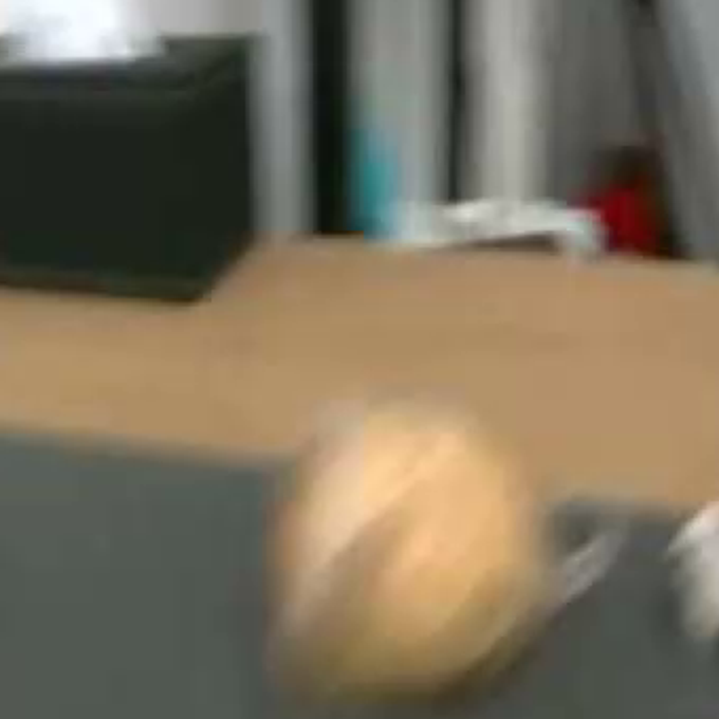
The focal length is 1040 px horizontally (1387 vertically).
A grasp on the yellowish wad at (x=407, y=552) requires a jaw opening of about 9 cm.
